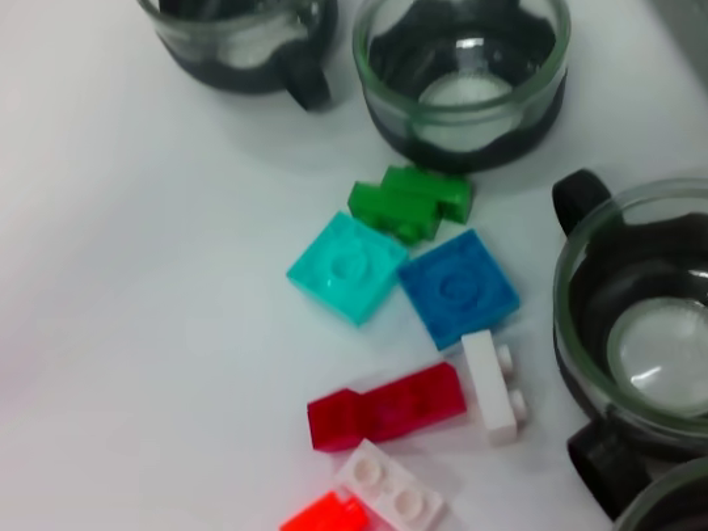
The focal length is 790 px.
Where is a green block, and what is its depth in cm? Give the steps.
Pixel: (450, 190)
Opposite edges: (385, 176), (471, 204)
Size in the image = √((471 − 385)² + (204 − 176)²) = 90 px
True size ≈ 3.2 cm
Depth = focal length × true size ÷ size in the image = 790 × 3.2 ÷ 90 = 28.1 cm
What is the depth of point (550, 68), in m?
0.257
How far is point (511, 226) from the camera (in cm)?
27.9
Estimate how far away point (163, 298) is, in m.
0.287
